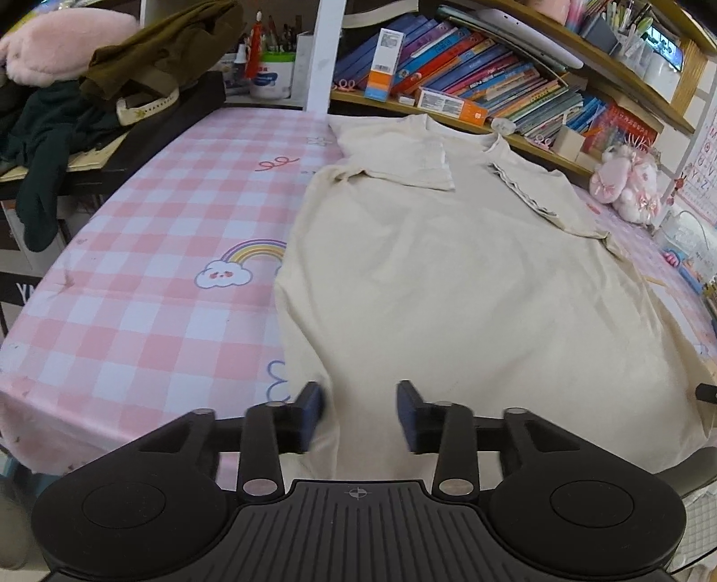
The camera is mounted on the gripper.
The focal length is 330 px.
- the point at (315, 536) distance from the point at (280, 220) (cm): 27.4
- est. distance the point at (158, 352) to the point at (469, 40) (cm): 72.8
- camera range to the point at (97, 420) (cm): 14.0
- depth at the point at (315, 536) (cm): 4.7
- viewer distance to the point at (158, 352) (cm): 17.9
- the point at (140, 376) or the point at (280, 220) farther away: point at (280, 220)
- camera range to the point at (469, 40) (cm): 48.6
